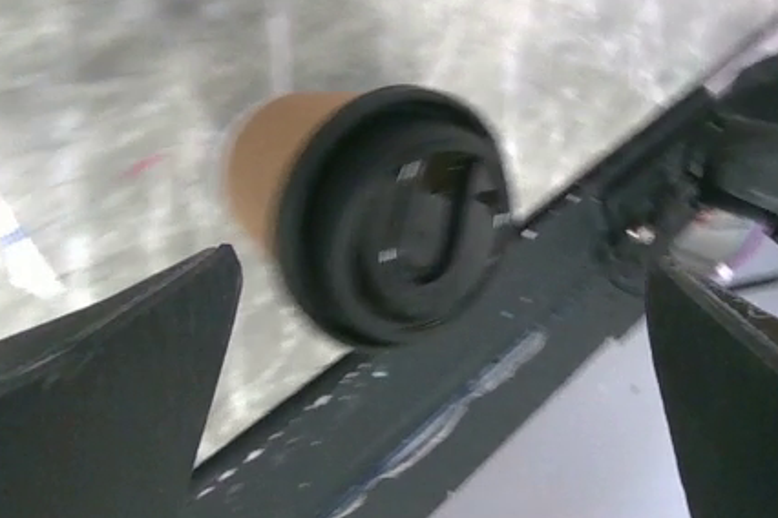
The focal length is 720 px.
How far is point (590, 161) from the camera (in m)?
0.424
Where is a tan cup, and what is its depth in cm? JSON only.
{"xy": [276, 132], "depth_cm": 24.8}
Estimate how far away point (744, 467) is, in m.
0.095
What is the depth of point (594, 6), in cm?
39.6
